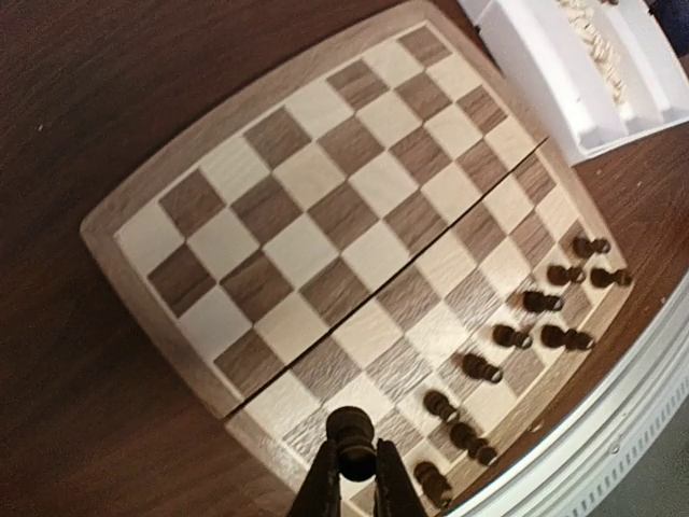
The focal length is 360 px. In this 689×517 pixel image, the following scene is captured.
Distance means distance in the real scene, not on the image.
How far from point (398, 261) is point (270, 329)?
0.08 m

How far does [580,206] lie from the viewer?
0.23 m

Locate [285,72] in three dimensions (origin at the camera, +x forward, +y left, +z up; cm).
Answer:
(19.8, 4.2, 12.0)

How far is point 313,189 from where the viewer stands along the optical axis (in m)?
0.20

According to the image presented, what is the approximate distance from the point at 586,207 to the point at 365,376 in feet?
0.66

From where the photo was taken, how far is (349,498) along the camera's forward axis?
0.19 meters

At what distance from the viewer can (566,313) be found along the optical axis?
22.2 centimetres

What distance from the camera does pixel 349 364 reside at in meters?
0.20

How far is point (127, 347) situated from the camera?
0.646 feet

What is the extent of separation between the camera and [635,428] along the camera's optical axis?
259mm

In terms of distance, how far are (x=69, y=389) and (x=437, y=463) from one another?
0.25 metres

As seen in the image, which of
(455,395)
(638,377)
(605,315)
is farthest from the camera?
(638,377)

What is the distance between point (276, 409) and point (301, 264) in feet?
0.27

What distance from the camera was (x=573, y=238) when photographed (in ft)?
0.74

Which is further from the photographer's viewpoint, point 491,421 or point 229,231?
point 491,421

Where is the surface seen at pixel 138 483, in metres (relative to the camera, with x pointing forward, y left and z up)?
(0.191, 0.151, -0.149)

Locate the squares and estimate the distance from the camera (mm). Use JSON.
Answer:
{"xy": [323, 205], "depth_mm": 197}

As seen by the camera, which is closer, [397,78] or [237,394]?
[237,394]
